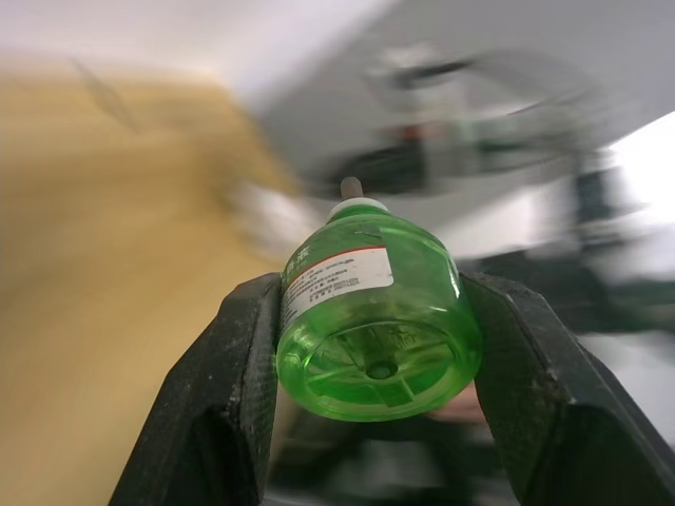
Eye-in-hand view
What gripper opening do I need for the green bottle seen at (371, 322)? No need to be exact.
0.04 m

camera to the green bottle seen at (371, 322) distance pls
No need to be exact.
0.08 m

